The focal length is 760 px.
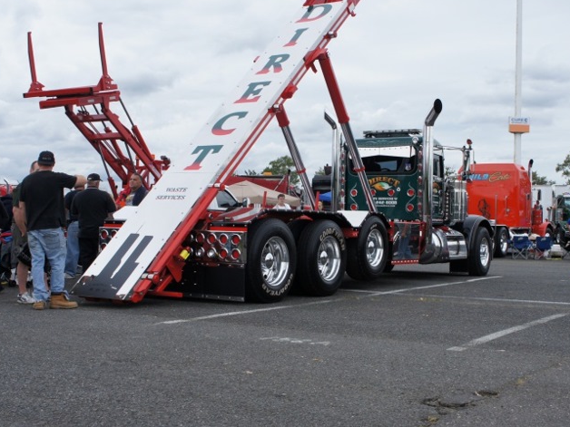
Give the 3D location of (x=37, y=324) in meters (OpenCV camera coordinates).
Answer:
(-2.42, 1.08, 7.51)

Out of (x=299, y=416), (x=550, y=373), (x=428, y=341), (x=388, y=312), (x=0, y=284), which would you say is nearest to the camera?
(x=299, y=416)

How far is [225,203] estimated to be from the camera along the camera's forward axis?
12.3 meters

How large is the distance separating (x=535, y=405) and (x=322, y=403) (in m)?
1.29

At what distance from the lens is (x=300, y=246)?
10.2m

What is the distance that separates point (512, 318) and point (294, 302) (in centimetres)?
283

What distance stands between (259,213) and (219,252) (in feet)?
2.32

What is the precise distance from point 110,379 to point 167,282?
4.06 metres

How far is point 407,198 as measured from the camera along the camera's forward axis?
527 inches

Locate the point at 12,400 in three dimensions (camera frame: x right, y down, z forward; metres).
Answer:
(-1.61, 1.10, 4.55)

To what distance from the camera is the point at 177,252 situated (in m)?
9.07

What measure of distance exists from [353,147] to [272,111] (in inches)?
115

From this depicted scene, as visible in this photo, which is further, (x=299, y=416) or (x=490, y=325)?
(x=490, y=325)

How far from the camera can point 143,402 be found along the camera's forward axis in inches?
178

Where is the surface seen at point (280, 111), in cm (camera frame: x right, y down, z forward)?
(-6, -148, 1098)

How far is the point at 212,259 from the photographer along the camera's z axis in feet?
30.7

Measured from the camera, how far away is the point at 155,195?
970 centimetres

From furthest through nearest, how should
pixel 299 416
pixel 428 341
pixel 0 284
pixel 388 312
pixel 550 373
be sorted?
pixel 0 284 → pixel 388 312 → pixel 428 341 → pixel 550 373 → pixel 299 416

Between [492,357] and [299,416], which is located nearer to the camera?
[299,416]

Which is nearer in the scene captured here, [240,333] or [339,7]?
[240,333]

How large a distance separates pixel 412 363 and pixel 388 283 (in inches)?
288

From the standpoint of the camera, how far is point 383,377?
5.26 m

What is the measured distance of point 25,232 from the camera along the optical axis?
30.2ft
